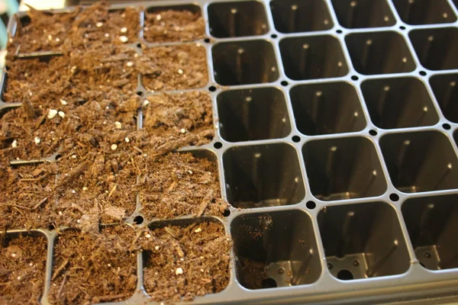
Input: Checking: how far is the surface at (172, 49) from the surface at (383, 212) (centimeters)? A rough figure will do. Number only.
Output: 13
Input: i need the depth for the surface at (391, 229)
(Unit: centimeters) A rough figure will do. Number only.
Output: 28
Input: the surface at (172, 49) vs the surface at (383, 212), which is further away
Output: surface at (172, 49)
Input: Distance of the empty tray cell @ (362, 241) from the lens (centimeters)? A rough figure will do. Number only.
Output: 30
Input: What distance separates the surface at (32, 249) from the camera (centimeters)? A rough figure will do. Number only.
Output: 27
